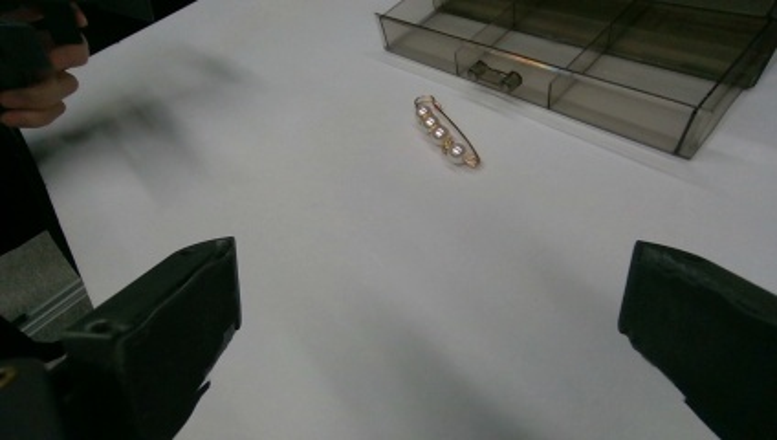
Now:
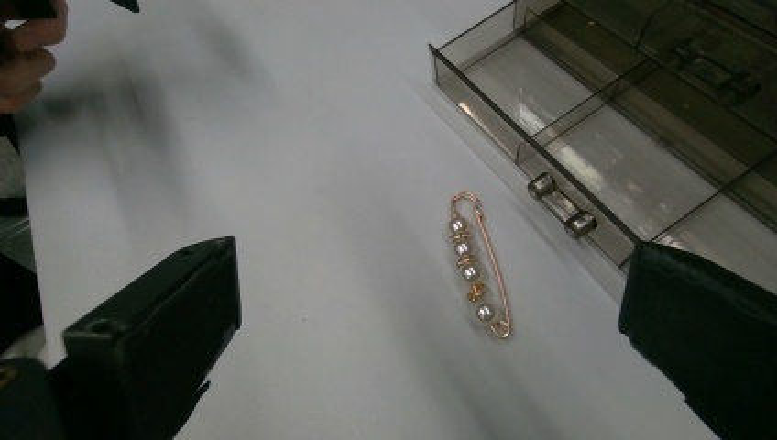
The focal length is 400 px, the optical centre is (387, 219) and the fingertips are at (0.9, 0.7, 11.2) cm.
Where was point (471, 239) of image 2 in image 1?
[435, 116]
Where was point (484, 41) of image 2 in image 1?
[417, 13]
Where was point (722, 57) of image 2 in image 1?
out of view
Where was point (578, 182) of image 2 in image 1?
[501, 49]
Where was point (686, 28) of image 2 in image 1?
out of view
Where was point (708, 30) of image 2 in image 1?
out of view
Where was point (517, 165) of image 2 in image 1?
[458, 75]
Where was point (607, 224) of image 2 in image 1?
[528, 64]
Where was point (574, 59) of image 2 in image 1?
[480, 12]
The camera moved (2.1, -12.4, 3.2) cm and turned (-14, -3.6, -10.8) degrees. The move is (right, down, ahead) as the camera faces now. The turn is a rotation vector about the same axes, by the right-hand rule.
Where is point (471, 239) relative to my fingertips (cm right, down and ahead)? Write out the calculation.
Match in image 1: (435, 116)
Lens distortion: small
Without the rotation = (435, 116) rotated by (14, 3.6, 10.8) degrees = (497, 16)
Shift in y = 16 - 239 = -223 px
Pixels from centre = 16 - 219 = -203 px
Depth = (focal length × move down - pixels from centre × move ahead) / shift = (400 × (-12.4) - (-203) × 3.2) / (-223) = (-4960 - (-649.6)) / (-223) = -4310.4 / (-223) = 19.3 cm
Right of the camera = (x - centre x) × depth / focal length = (471 - 387) × 19.3 / 400 = 4.1 cm
Down from the camera = (y - centre y) × depth / focal length = (239 - 219) × 19.3 / 400 = 1.0 cm
Offset = (right, down, depth) - fingertips = (4.1, 1.0, 19.3) - (0.9, 0.7, 11.2) = (3.2, 0.3, 8.1) cm
Would the fingertips close on that exact spot? no
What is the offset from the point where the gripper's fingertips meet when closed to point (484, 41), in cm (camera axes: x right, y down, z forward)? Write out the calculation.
Match in image 1: (417, 13)
Lens distortion: small
Without the rotation = (417, 13) rotated by (14, 3.6, 10.8) degrees = (506, -120)
Shift in y = -120 - 41 = -161 px
Pixels from centre = -120 - 219 = -339 px
Depth = (focal length × move down - pixels from centre × move ahead) / shift = (400 × (-12.4) - (-339) × 3.2) / (-161) = (-4960 - (-1084.8)) / (-161) = -3875.2 / (-161) = 24.1 cm
Right of the camera = (x - centre x) × depth / focal length = (484 - 387) × 24.1 / 400 = 5.8 cm
Down from the camera = (y - centre y) × depth / focal length = (41 - 219) × 24.1 / 400 = -10.7 cm
Offset = (right, down, depth) - fingertips = (5.8, -10.7, 24.1) - (0.9, 0.7, 11.2) = (4.9, -11.4, 12.9) cm
Would the fingertips close on that exact spot? no
